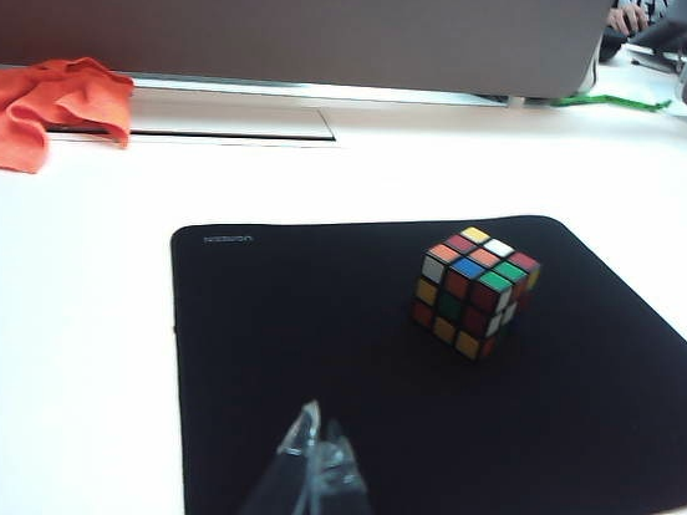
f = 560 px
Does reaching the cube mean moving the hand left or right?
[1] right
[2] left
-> 1
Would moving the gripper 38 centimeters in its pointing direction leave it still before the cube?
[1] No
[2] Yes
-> 1
